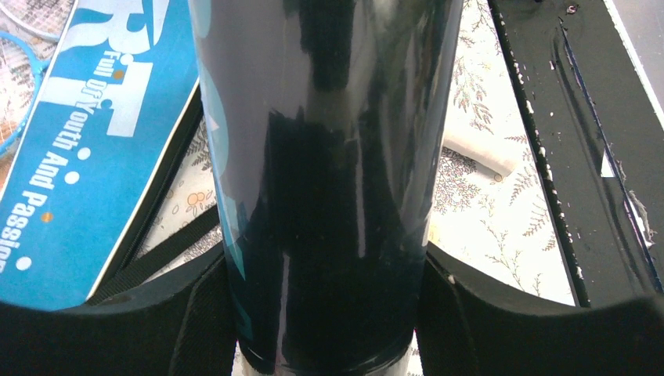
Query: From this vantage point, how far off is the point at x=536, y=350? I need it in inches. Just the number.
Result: 2.1
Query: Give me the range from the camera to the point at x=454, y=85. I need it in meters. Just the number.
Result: 0.348
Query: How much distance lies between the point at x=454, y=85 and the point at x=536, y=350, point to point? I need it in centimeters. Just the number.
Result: 33.8
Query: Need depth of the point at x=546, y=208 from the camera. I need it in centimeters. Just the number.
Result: 30.3
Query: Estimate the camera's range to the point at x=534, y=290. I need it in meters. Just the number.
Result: 0.281
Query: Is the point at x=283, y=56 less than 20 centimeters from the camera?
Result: Yes.
